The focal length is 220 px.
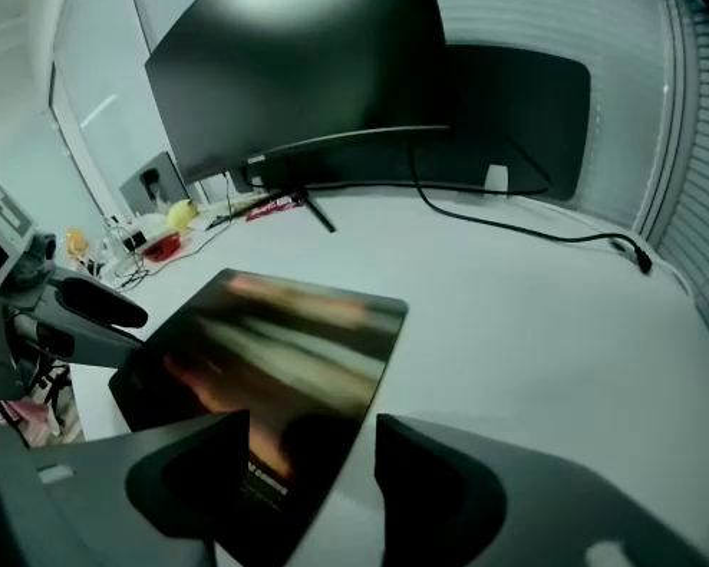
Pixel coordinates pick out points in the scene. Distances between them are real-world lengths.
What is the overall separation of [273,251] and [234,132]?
24.8 centimetres

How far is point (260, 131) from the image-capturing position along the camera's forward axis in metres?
0.30

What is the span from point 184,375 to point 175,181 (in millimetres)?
832

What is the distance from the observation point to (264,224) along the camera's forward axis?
0.37 m

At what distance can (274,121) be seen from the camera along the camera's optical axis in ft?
0.93

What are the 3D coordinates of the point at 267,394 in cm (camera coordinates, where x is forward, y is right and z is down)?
(12.5, -5.7, 7.3)

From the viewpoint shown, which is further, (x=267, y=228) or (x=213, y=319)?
(x=267, y=228)

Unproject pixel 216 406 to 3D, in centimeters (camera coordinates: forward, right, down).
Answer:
(11.7, -9.5, 8.5)

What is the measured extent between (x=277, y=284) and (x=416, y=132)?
0.760 feet

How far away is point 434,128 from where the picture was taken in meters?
0.22

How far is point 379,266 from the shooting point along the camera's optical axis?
0.23 m

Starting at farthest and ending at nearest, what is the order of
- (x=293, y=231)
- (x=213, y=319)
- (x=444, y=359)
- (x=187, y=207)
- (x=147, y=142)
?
1. (x=147, y=142)
2. (x=187, y=207)
3. (x=293, y=231)
4. (x=213, y=319)
5. (x=444, y=359)

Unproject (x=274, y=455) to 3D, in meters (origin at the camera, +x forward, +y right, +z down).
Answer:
(0.094, -0.042, 0.097)

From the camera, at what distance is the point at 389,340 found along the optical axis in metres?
0.15

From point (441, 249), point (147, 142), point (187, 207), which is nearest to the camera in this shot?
point (441, 249)

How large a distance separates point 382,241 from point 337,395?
0.19 m

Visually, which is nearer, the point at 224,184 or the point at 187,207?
the point at 187,207

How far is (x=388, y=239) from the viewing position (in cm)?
27.0

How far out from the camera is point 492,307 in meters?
0.17

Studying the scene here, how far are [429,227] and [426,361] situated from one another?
0.20 metres

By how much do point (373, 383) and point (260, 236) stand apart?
0.30m

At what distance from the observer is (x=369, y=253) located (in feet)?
0.82

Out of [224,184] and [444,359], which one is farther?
[224,184]
